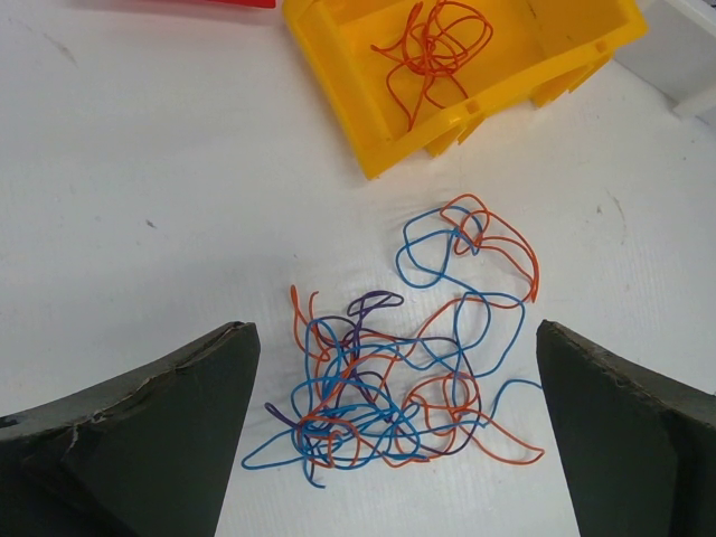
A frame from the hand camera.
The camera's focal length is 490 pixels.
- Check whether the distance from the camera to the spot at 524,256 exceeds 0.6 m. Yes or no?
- No
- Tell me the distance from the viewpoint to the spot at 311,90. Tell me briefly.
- The camera depth at the spot at 311,90 is 0.323 m.
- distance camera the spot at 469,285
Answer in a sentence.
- The spot at 469,285 appears at a camera distance of 0.321 m.
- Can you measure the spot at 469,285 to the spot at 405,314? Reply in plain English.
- Straight-line distance, the spot at 469,285 to the spot at 405,314: 0.048 m.
